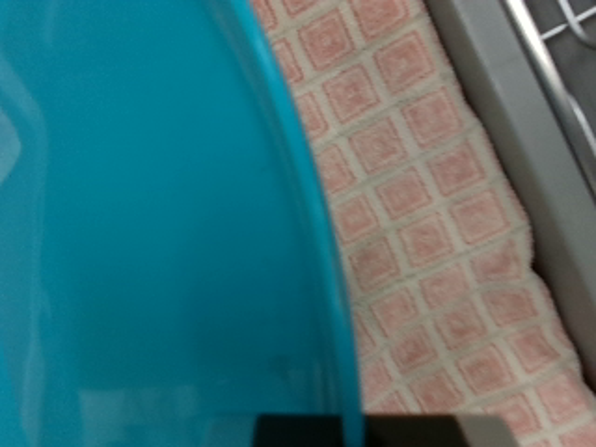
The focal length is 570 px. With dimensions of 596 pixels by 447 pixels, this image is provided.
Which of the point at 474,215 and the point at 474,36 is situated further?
the point at 474,215

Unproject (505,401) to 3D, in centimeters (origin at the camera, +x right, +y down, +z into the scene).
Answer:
(8.0, 7.3, 23.3)

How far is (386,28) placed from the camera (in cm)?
21.2

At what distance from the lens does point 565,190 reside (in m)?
0.203

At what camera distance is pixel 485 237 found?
8.72 inches

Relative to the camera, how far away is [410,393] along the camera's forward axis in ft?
0.788

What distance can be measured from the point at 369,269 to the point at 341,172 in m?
0.041

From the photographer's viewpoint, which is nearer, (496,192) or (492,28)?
(492,28)

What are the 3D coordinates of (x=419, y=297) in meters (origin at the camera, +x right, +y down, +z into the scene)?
(0.045, 0.030, 0.229)

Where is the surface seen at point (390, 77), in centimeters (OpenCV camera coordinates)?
(3.1, -5.5, 21.6)

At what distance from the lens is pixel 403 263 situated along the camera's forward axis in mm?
226

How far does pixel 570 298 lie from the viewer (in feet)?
0.731

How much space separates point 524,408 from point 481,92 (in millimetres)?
127

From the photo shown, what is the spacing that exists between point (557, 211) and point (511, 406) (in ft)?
0.275

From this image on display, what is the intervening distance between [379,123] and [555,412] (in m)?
0.135

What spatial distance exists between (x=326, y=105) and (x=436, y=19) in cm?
5.0

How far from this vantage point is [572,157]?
0.661 ft

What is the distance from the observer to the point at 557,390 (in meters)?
0.229

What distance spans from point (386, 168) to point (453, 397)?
9.9 cm

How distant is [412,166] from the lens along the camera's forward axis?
0.222 meters
